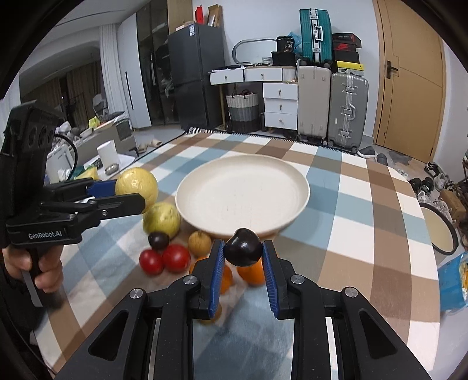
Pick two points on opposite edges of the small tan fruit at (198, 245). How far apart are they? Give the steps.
True span ≈ 3.0 cm
Edge pixels: (193, 255), (205, 232)
Span in the image = √((205 - 193)² + (255 - 232)²) = 26 px
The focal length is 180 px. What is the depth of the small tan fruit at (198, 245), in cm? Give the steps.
Depth = focal length · true span / span in the image = 180 · 3.0 / 26 = 20.8 cm
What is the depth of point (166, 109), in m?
2.540
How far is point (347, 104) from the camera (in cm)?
139.5
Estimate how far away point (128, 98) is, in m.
2.606
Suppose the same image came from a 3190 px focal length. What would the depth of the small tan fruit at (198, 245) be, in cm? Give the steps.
Depth = focal length · true span / span in the image = 3190 · 3.0 / 26 = 368.1 cm
